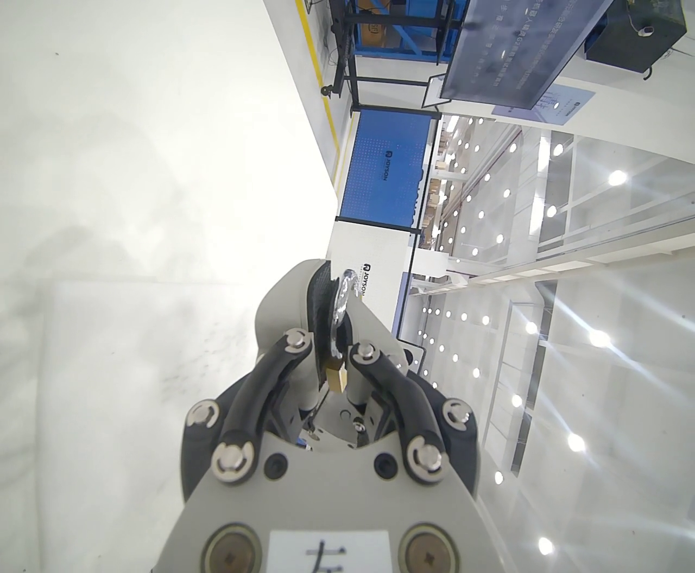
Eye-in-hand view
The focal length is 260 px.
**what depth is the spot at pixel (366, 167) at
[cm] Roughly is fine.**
Approximately 331 cm.

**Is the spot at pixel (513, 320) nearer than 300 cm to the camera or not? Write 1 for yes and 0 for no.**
0

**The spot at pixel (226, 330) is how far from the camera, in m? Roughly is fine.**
Maybe 0.30 m.

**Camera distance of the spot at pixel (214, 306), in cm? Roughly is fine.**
27 cm.

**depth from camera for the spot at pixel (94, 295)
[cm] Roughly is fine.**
Its depth is about 15 cm.

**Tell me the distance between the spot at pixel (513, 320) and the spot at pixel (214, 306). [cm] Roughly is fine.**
Around 659 cm.

